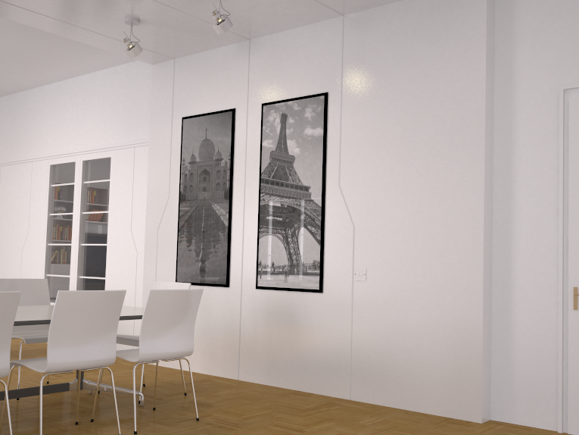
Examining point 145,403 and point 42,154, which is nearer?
point 145,403

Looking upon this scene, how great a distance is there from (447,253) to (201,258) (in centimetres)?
271

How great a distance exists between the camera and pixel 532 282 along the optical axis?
488 centimetres

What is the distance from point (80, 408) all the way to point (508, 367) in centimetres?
320

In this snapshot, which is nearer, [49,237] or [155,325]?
[155,325]

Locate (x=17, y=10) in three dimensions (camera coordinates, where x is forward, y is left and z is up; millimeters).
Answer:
(6063, 2447, 1859)

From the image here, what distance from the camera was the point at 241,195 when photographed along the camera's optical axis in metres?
6.57

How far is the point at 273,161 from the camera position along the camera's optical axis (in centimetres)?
632

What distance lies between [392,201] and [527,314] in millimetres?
1369

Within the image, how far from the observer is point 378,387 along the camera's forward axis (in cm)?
544

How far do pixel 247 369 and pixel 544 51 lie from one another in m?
3.78

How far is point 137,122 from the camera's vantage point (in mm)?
7972

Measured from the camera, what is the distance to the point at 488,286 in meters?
5.02

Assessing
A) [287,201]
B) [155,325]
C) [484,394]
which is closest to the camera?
[155,325]

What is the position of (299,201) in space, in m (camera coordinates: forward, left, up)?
(6.09, -0.09, 0.15)

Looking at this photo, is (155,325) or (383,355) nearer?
(155,325)

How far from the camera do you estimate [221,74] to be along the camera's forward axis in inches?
271

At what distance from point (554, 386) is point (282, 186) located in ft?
9.39

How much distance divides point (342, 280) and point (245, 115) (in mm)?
1984

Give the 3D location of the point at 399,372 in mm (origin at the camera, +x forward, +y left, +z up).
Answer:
(5332, -875, -1234)

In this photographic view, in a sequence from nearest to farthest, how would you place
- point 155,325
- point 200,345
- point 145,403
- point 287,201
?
point 155,325, point 145,403, point 287,201, point 200,345

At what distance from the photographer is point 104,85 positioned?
8440 millimetres

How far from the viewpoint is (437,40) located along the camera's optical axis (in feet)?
17.5
